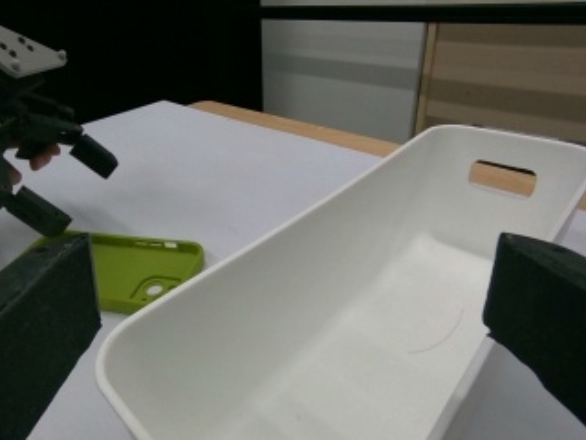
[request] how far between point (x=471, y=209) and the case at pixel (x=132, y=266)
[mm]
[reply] ~261 mm
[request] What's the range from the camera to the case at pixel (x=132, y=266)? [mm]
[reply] ~307 mm
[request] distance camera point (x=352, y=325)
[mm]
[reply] ~255 mm
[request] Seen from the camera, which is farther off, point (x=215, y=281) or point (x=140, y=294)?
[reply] Point (x=140, y=294)
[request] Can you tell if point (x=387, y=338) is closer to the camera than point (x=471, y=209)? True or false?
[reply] True
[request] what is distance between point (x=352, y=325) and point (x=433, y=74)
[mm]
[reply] ~1411 mm
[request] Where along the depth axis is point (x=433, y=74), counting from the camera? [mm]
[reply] ~1458 mm
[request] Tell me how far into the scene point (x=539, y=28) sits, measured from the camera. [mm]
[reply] ~1224 mm
